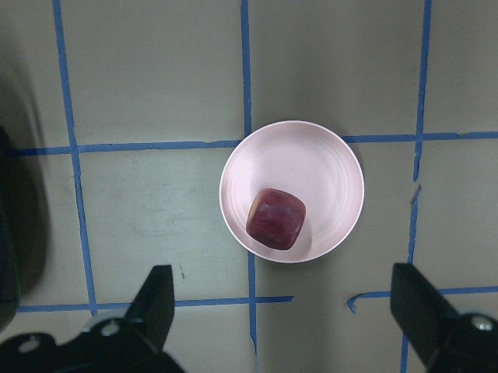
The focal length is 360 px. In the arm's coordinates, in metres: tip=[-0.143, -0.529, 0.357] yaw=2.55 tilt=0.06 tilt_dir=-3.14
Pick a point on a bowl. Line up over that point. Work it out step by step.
Bowl: pixel (296, 157)
Going straight down, the gripper lands at: (256, 169)
Error right in the picture ≈ 0.056 m
Error up in the picture ≈ 0.016 m
Picture right, in the arm's axes = (cos(yaw), sin(yaw)) = (cos(2.55), sin(2.55)) = (-0.830, 0.558)
Picture up, in the arm's axes = (-sin(yaw), cos(yaw)) = (-0.558, -0.830)
Move = error right × picture right + error up × picture up = 0.056 × (-0.830, 0.558) + 0.016 × (-0.558, -0.830) = (-0.055, 0.018) m
Target = tip + move = (-0.143, -0.529) + (-0.055, 0.018) = (-0.198, -0.511) m
Distance to move = √((-0.055)² + 0.018²) = 0.058 m
Lined up before the move (within 0.02 m)? 0.058 ≥ 0.02, so no
